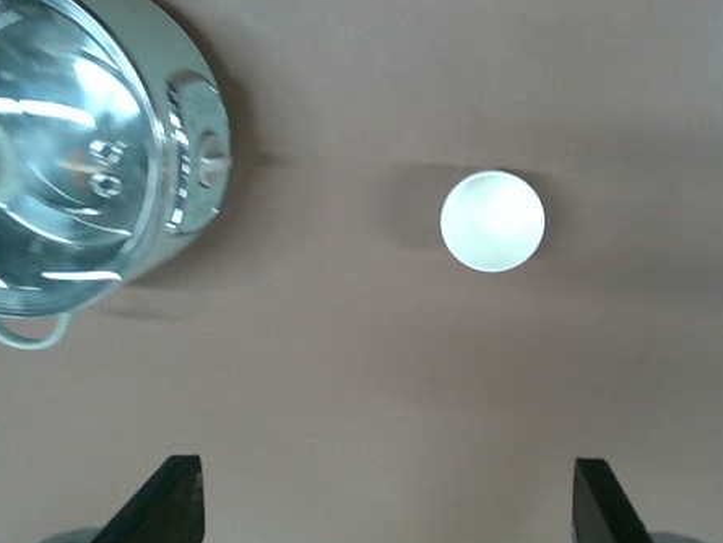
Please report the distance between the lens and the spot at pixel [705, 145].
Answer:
49.9 cm.
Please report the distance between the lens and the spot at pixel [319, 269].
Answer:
58.5 cm.
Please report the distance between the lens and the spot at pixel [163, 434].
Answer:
66.8 cm.
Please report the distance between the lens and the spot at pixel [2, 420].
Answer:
68.9 cm.
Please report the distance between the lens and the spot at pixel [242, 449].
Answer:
66.0 cm.
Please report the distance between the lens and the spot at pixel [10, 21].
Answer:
46.2 cm.
